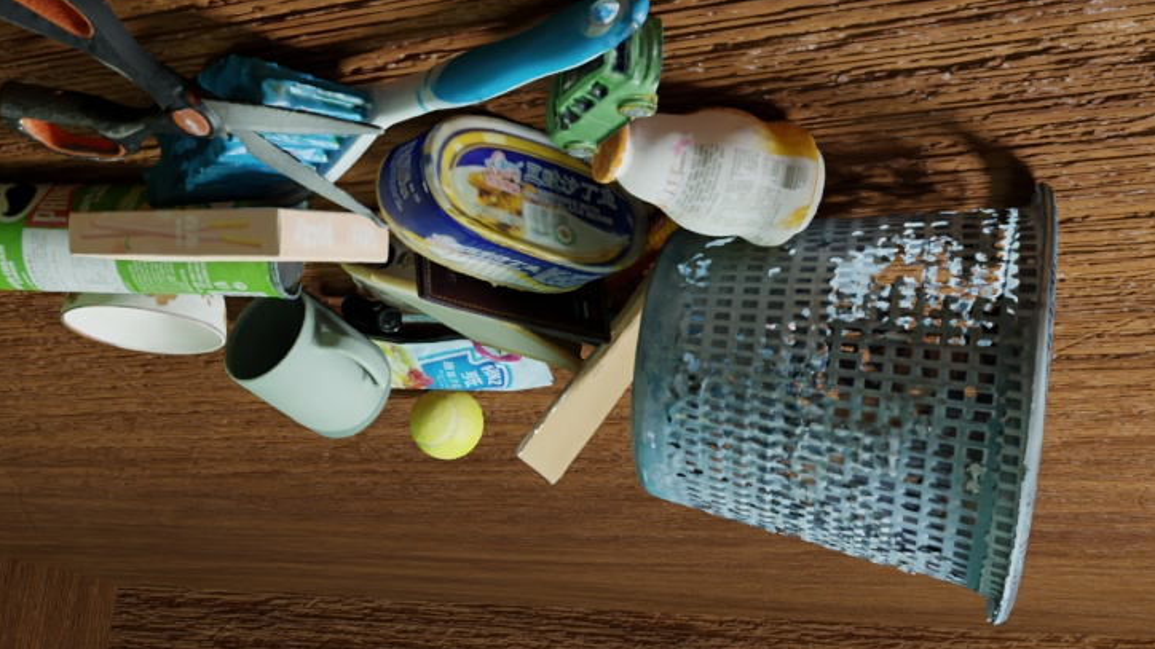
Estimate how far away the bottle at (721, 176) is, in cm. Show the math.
Edges: (601, 143), (821, 197)
True span ≈ 11.1 cm
Span in pixels = √((821 - 601)² + (197 - 143)²) = 227 px
Focal length ≈ 1460 px
Depth = focal length × true span / span in pixels = 1460 × 11.1 / 227 = 71.4 cm
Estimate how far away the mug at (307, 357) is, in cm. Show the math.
Edges: (238, 315), (382, 410)
True span ≈ 12.7 cm
Span in pixels = √((382 - 238)² + (410 - 315)²) = 173 px
Depth = focal length × true span / span in pixels = 1460 × 12.7 / 173 = 107.2 cm
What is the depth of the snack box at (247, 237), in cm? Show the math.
Edges: (68, 233), (389, 233)
True span ≈ 17.0 cm
Span in pixels = 389 - 68 = 321 px
Depth = focal length × true span / span in pixels = 1460 × 17.0 / 321 = 77.3 cm
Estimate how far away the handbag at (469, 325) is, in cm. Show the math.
Edges: (342, 263), (580, 366)
True span ≈ 16.8 cm
Span in pixels = √((580 - 342)² + (366 - 263)²) = 259 px
Depth = focal length × true span / span in pixels = 1460 × 16.8 / 259 = 94.7 cm
